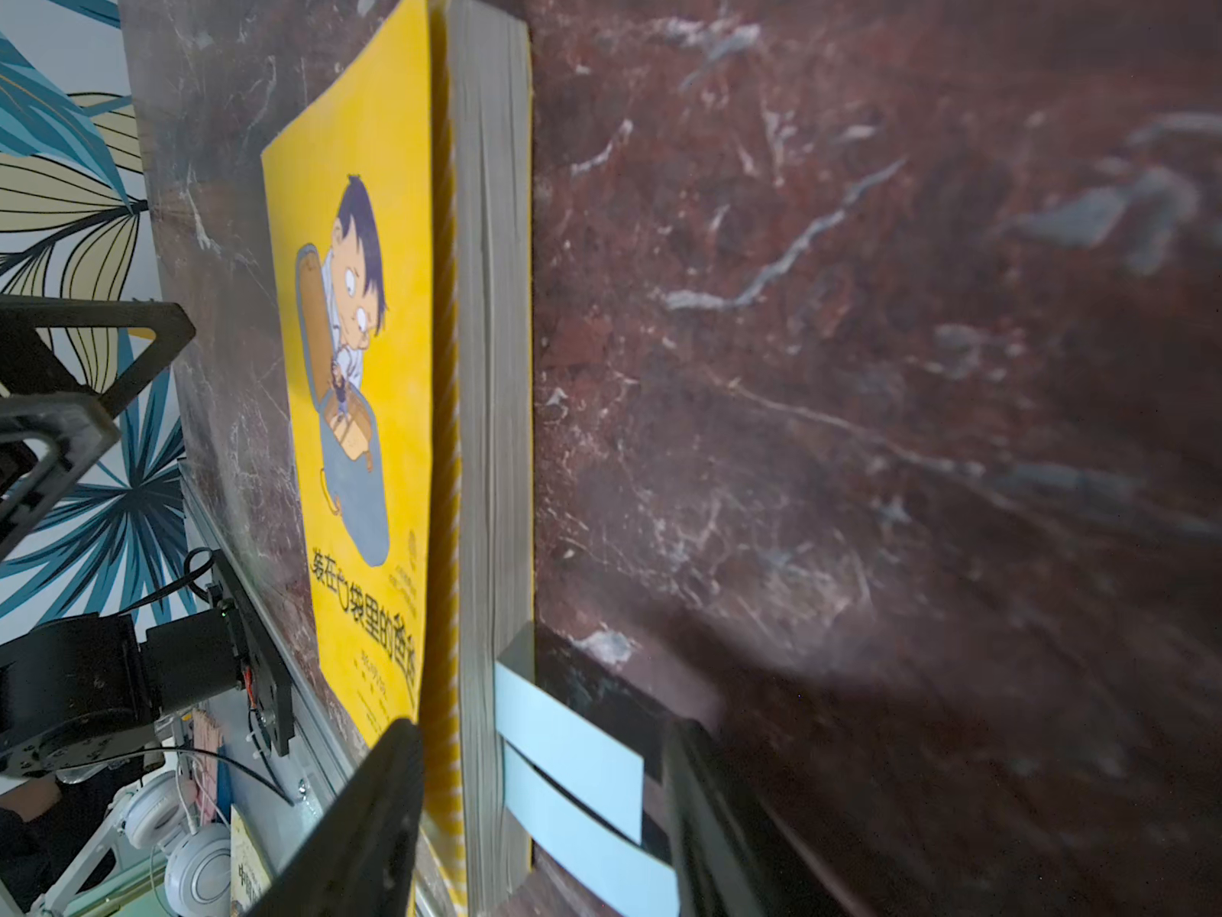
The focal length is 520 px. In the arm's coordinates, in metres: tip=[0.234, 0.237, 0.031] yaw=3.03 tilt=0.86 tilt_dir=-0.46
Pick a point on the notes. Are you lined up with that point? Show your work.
Notes: pixel (570, 747)
Where the gripper would land if lowered vertically: (634, 680)
Error right in the image ≈ -0.009 m
Error up in the image ≈ -0.016 m
Image right, in the arm's axes = (cos(yaw), sin(yaw)) = (cos(3.03), sin(3.03)) = (-0.994, 0.111)
Image up, in the arm's axes = (-sin(yaw), cos(yaw)) = (-0.111, -0.994)
Move = error right × image right + error up × image up = -0.009 × (-0.994, 0.111) + (-0.016) × (-0.111, -0.994) = (0.011, 0.015) m
Target = tip + move = (0.234, 0.237) + (0.011, 0.015) = (0.245, 0.252) m
Length of the move = √(0.011² + 0.015²) = 0.019 m
Lined up (within 0.02 m)? 0.019 < 0.02, so yes
